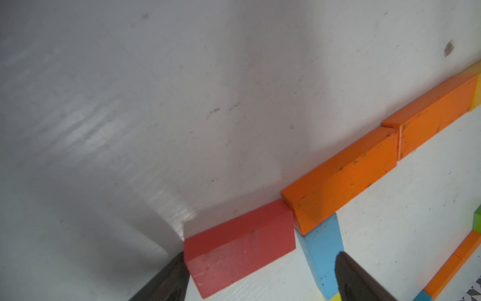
### Sideways adjustment for the blue block near [321, 243]? Roughly is fine. Use a full sentence.
The TCP must translate sideways to align with the blue block near [321, 243], by 5 cm right.

### Should the end effector go left or right so it's aligned with the red block near [233, 249]? Use a full sentence.
Measured against the claw, the red block near [233, 249] lies left.

### In gripper-forward terms, how far away is the blue block near [321, 243] from the tips? Roughly is fine. Use a full sentence.
Depth-wise, along the approach, the blue block near [321, 243] lies in front of the fingers by 2 cm.

